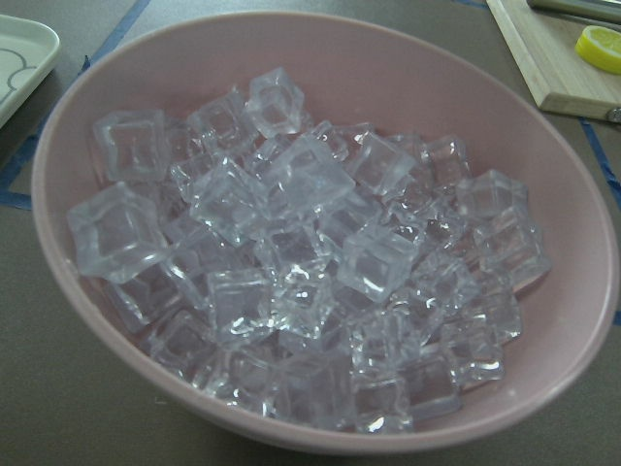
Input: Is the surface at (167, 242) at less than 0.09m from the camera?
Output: No.
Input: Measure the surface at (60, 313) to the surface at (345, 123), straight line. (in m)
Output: I'd say 0.173m.
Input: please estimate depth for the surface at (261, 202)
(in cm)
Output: 18.3cm.
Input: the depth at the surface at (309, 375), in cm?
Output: 14.8cm from the camera.
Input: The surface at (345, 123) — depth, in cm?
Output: I'd say 25.2cm.
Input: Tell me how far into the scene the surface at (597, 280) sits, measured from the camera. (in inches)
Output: Its depth is about 6.2in.
